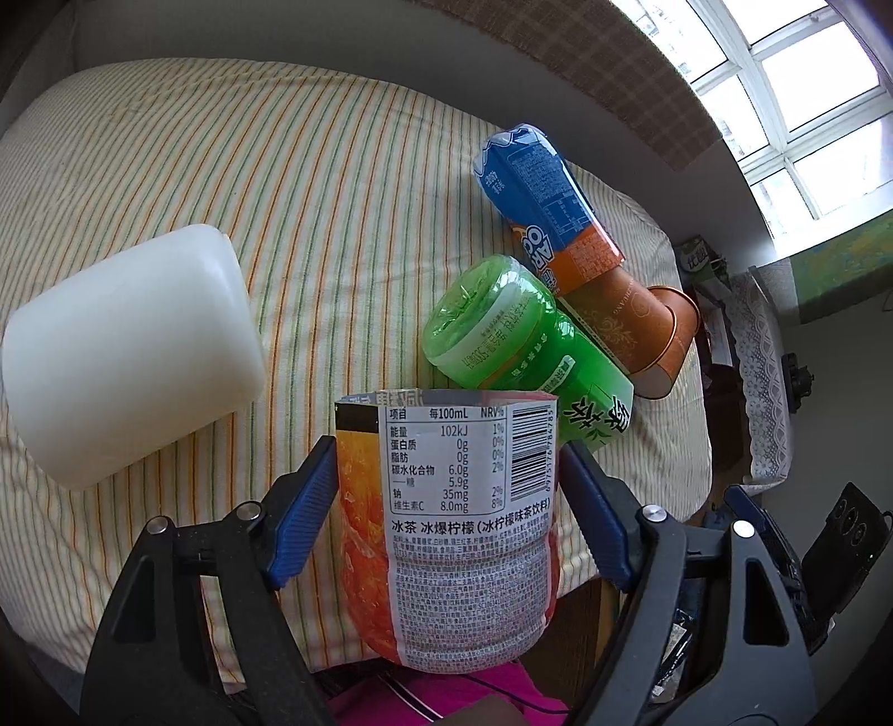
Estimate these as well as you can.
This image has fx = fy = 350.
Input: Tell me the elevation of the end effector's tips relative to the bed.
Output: About 4.4 cm
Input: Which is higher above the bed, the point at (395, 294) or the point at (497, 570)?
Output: The point at (497, 570)
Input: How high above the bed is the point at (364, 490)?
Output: About 6.8 cm
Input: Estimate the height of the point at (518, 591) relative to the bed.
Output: About 8.5 cm
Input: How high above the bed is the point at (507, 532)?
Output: About 8.8 cm
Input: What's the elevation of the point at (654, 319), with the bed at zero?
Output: About 6.2 cm
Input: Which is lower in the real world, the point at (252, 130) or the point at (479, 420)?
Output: The point at (252, 130)
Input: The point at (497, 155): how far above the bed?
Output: About 4.0 cm
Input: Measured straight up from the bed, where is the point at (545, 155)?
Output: About 6.1 cm
